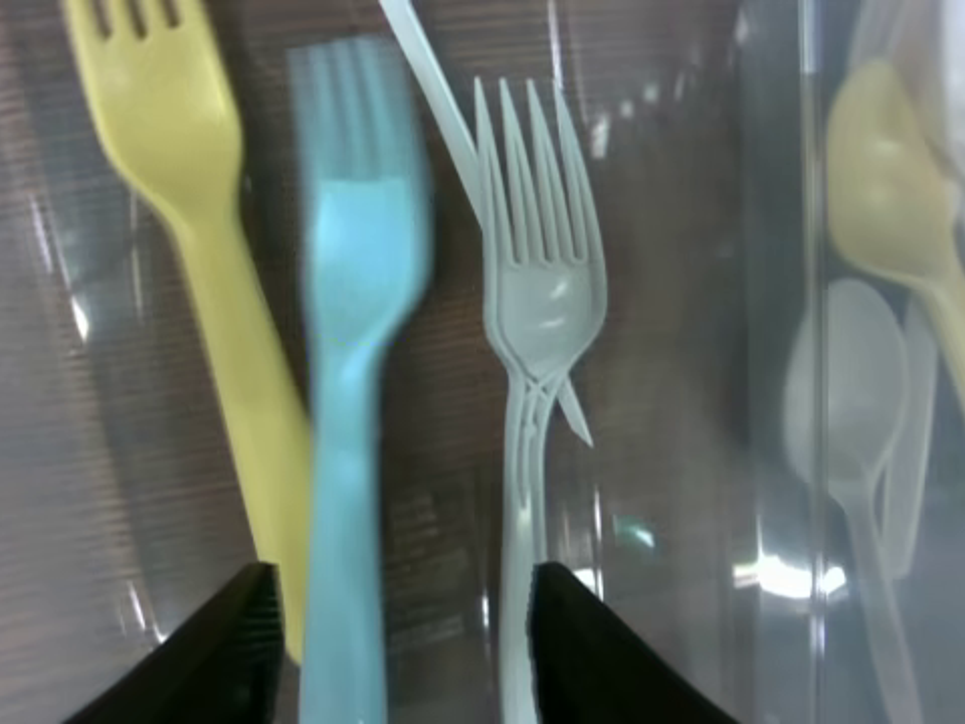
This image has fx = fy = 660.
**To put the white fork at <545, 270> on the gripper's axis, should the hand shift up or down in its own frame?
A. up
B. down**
A

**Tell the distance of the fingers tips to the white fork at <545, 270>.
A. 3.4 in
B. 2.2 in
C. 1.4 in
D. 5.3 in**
A

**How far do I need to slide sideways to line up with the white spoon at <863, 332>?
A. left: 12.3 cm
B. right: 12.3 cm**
B

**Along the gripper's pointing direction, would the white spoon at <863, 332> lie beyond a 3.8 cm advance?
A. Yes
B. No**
A

